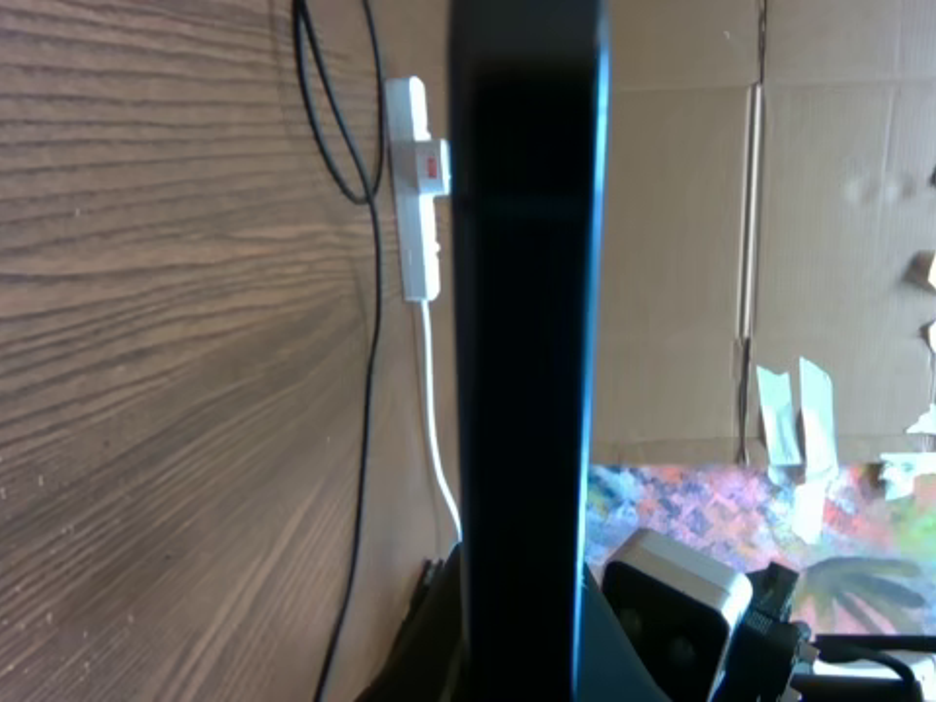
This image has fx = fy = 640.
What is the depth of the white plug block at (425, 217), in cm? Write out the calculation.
Actual size ≈ 20.6 cm
Edge pixels: (411, 79), (434, 300)
Size in the image = √((434 − 411)² + (300 − 79)²) = 222 px
Depth = focal length × actual size ÷ size in the image = 640 × 20.6 ÷ 222 = 59.4 cm
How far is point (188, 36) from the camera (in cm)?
27.1
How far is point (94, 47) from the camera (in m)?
0.217
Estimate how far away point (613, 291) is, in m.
1.000
